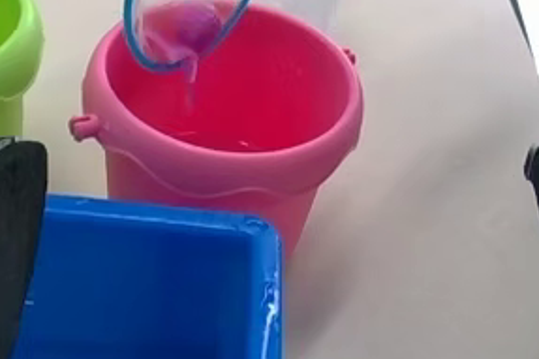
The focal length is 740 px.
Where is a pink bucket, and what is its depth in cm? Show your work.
Position in the image: (260, 158)
Edge pixels: (87, 69), (347, 153)
Apparent size = √((347 - 87)² + (153 - 69)²) = 273 px
Actual size ≈ 10.6 cm
Depth = focal length × actual size / apparent size = 740 × 10.6 / 273 = 28.7 cm
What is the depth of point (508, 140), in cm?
45.6
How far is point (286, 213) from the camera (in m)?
0.306
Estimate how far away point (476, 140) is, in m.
0.451
